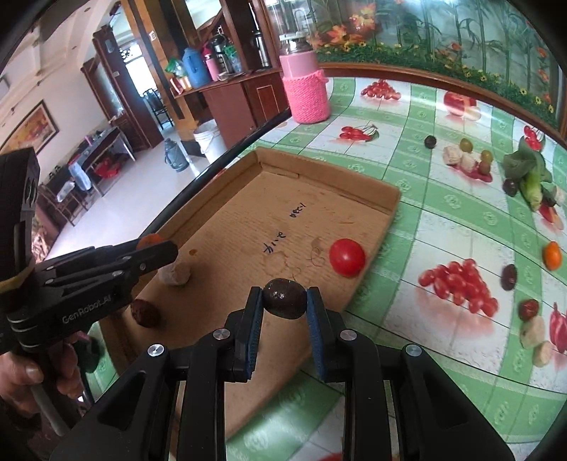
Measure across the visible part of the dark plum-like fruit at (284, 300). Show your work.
Physical span: about 2.3 cm
Opposite edges: (283, 318), (286, 278)
Span in pixels = sqrt((286 - 283)^2 + (318 - 278)^2) = 40 px
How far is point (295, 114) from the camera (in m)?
0.379
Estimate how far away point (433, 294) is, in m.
0.150
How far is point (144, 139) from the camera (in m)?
2.867
